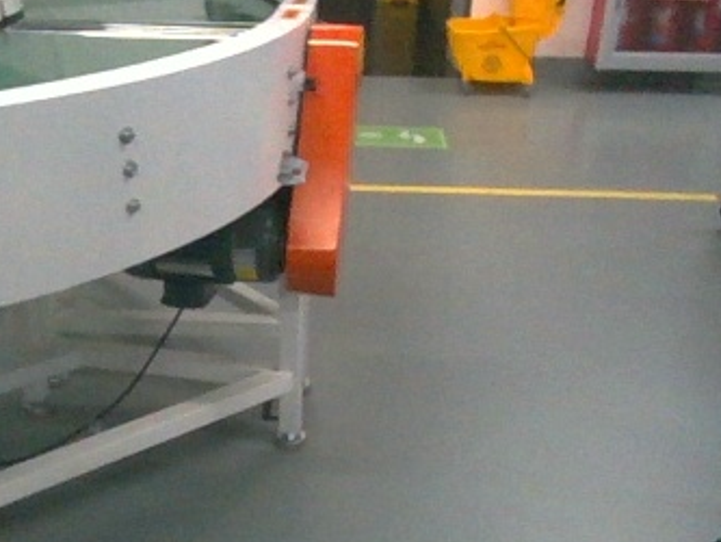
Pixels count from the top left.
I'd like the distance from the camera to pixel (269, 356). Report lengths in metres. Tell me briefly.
Pixel (269, 356) sits about 1.84 m away.

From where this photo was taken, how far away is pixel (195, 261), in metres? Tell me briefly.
Around 1.44 m.

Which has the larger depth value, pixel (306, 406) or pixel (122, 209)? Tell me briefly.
Pixel (306, 406) is further.

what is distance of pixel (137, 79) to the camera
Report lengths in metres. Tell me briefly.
1.06 m.

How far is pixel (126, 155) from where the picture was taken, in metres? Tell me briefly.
Its depth is about 1.06 m.

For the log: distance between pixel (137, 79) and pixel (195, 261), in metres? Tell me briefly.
Best guess: 0.44 m.

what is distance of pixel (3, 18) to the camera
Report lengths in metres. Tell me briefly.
Maybe 1.58 m.

